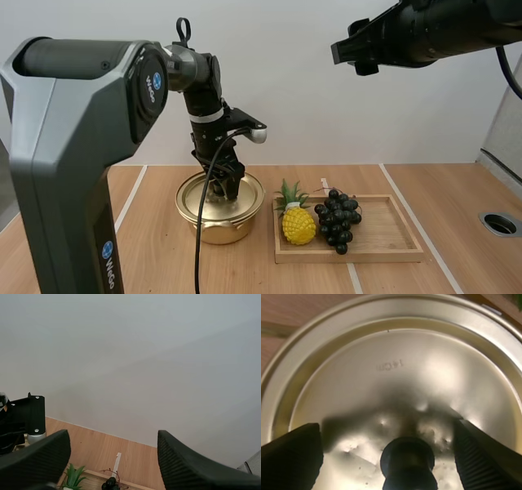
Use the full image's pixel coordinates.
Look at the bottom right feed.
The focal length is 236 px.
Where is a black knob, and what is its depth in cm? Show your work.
Position in the image: (407, 474)
Edge pixels: (385, 476), (432, 472)
Span in the image = √((432 − 385)² + (476 − 472)²) = 47 px
Physical span ≈ 2.2 cm
Depth = focal length × physical span / span in the image = 236 × 2.2 / 47 = 11.0 cm
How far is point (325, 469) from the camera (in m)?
0.14
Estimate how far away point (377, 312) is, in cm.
11.3
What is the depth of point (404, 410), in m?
0.14
